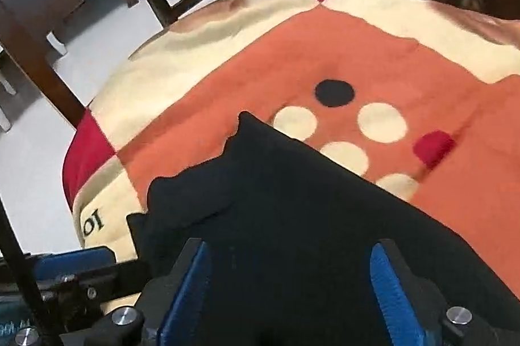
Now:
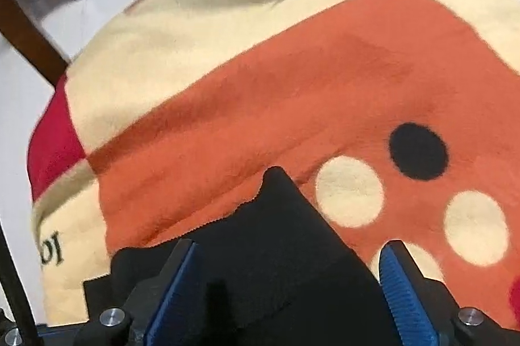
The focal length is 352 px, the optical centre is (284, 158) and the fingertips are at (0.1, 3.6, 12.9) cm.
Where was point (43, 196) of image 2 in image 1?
[83, 188]
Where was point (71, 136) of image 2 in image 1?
[103, 141]
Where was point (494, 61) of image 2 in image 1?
[380, 33]
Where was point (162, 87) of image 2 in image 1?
[165, 99]
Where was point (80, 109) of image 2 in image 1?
[108, 123]
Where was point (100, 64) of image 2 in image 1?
[118, 93]
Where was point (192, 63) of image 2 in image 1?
[183, 81]
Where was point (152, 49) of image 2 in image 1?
[153, 78]
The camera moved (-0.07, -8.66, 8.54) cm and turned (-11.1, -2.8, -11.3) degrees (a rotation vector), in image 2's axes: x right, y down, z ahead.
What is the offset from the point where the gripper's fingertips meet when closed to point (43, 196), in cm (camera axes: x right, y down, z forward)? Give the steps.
Match in image 1: (83, 188)
Lens distortion: too large to triangulate
Depth by eye ≈ 19.5 cm
Right of the camera ≈ -16.2 cm
Down from the camera ≈ 2.6 cm
From the fingertips = (right, down, depth) − fingertips = (-16.2, 2.6, 19.5) − (0.1, 3.6, 12.9) = (-16.3, -1.0, 6.6) cm
Is that point where the fingertips would close? no
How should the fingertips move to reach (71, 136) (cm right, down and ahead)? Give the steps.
Match in image 1: (103, 141)
Lens distortion: noticeable, but triangulation still works here
With the camera's turn undone = (103, 141) rotated by (11.1, 2.8, 11.3) degrees = (131, 38)
Shift in y = 38 − 136 = -98 px
Pixels from centre = 38 − 158 = -120 px
Depth = (focal length × move down − pixels from centre × move ahead) ÷ shift = (352 × (-8.66) − (-120) × 8.54) ÷ (-98) = (-3048.32 − (-1024.8)) ÷ (-98) = -2023.52 ÷ (-98) = 20.6 cm
Right of the camera ≈ -14.4 cm
Down from the camera ≈ -1.5 cm
From the fingertips = (right, down, depth) − fingertips = (-14.4, -1.5, 20.6) − (0.1, 3.6, 12.9) = (-14.5, -5.1, 7.7) cm
Is that point where the fingertips would close? no
